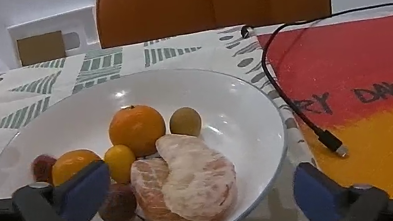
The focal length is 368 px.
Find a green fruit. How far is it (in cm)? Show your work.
Location: (186, 122)
Endpoints: (169, 119), (201, 123)
Span in pixels = √((201 - 169)² + (123 - 119)²) = 32 px
Physical span ≈ 2.5 cm
Depth = focal length × physical span / span in pixels = 368 × 2.5 / 32 = 28.8 cm
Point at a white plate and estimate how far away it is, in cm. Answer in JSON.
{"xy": [268, 114], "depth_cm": 24.7}
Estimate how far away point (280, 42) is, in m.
0.46
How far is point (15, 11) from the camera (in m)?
1.62
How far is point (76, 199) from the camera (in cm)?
10.4
